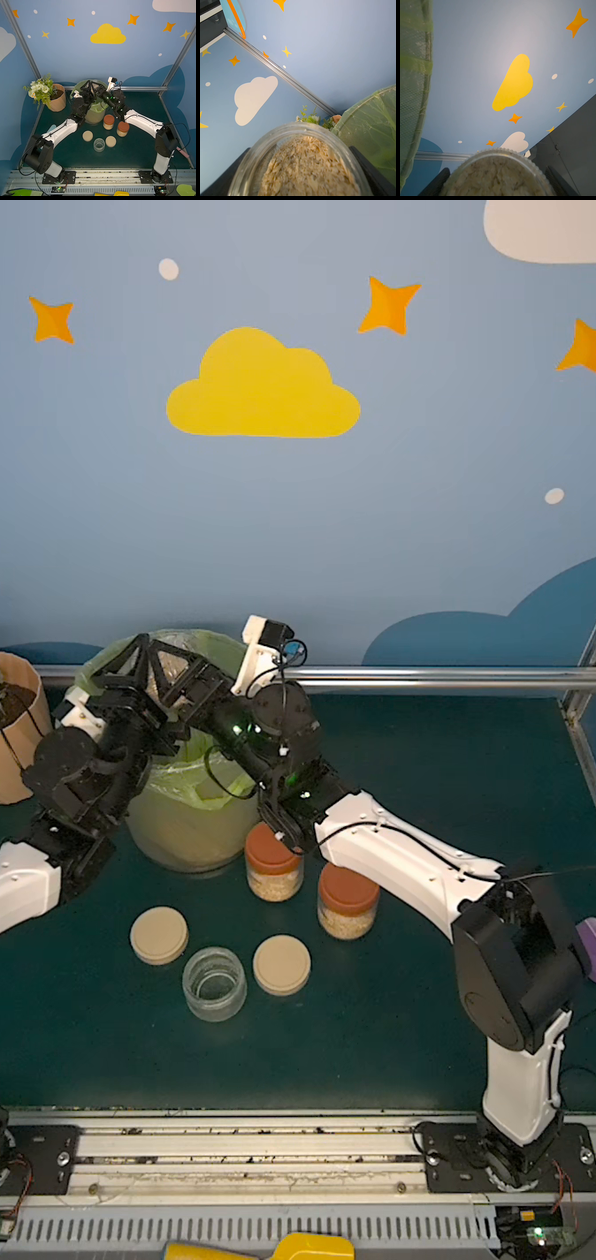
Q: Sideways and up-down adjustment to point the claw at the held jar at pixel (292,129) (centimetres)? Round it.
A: Just 0 cm to the left and 3 cm up.
